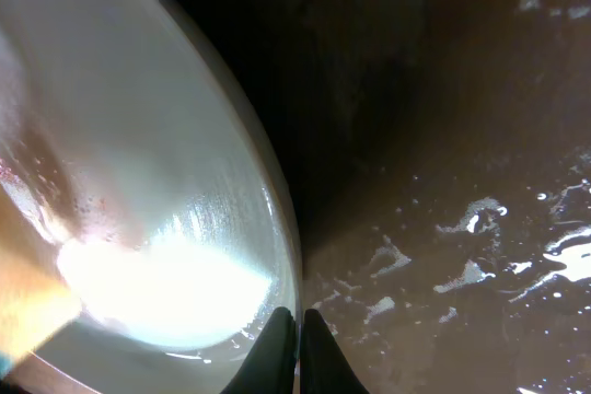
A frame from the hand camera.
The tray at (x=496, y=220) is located 5.6 cm from the end effector's fingertips.
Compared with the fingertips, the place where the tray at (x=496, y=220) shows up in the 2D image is higher.
